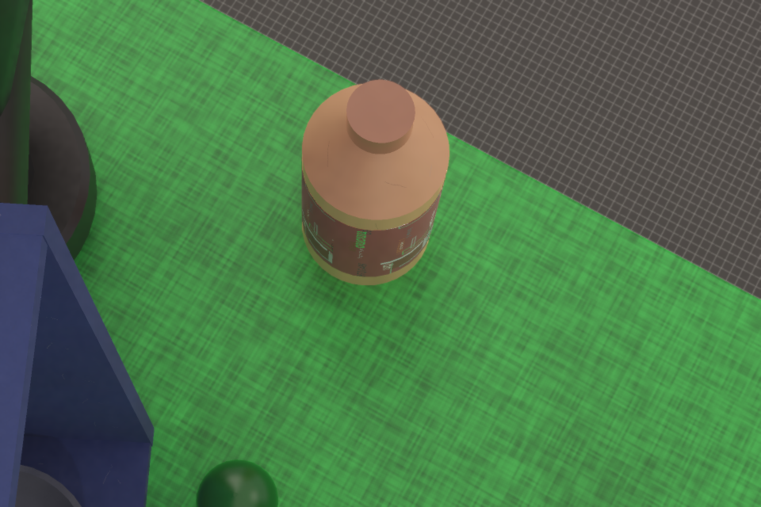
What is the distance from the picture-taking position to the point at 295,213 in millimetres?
778

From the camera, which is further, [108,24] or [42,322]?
[108,24]

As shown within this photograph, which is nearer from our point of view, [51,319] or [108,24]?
[51,319]

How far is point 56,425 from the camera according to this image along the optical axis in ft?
2.282

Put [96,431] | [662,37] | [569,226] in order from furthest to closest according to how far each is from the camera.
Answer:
[662,37] → [569,226] → [96,431]

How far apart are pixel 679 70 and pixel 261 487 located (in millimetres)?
927

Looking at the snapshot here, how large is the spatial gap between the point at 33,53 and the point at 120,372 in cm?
26.5

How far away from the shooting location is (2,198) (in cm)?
62.5

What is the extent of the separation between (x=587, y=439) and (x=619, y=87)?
797 mm

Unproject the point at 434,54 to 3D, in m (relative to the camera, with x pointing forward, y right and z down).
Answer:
(1.488, 0.054, -0.203)

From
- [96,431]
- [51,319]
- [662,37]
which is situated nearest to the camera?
[51,319]

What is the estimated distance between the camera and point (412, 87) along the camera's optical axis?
147.5 cm

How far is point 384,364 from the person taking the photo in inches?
29.71

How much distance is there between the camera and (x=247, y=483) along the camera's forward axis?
0.694 metres

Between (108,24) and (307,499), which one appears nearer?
(307,499)

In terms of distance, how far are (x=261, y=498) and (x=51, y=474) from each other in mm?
108

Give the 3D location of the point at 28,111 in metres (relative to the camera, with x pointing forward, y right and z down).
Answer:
(0.663, -0.159, -0.064)

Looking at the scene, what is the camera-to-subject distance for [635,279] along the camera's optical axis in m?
0.776

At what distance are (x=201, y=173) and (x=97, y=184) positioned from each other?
0.181 feet

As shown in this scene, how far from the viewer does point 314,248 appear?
0.752 meters

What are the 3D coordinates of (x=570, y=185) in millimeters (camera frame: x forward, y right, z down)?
(1451, 188, -67)

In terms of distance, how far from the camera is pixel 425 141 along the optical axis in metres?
0.664

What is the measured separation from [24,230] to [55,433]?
311 mm
